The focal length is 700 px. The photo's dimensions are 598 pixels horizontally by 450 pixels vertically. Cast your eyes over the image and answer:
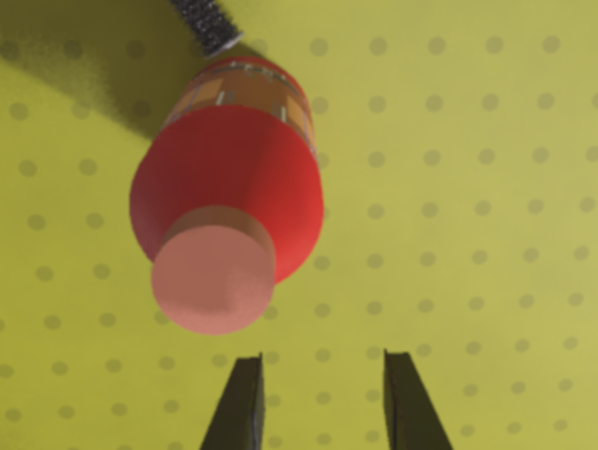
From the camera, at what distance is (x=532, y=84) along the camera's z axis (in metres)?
0.311

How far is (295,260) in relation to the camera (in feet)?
0.701

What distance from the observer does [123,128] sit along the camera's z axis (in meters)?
0.316

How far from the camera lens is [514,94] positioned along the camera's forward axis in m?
0.313

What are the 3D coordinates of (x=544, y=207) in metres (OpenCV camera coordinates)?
(0.120, -0.009, 0.335)

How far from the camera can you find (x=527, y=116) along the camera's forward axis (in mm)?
317

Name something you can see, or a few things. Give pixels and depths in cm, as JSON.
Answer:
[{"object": "bottle", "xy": [228, 195], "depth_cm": 18.7}]

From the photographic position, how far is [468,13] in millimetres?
298

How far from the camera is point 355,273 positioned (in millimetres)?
347

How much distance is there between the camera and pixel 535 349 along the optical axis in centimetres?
36.7
